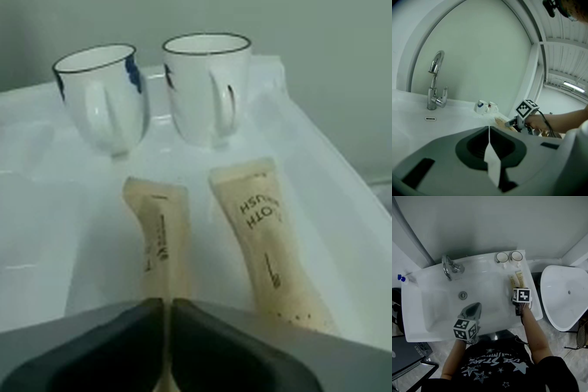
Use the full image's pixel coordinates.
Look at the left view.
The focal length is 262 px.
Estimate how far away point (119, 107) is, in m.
0.219
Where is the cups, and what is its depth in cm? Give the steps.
Position in the image: (210, 84)
Edges: (169, 90), (243, 90)
Apparent size = 243 - 169 = 74 px
Physical size ~ 6.2 cm
Depth = focal length * physical size / apparent size = 262 * 6.2 / 74 = 22.0 cm
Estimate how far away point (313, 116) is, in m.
0.490
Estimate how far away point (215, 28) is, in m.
0.385
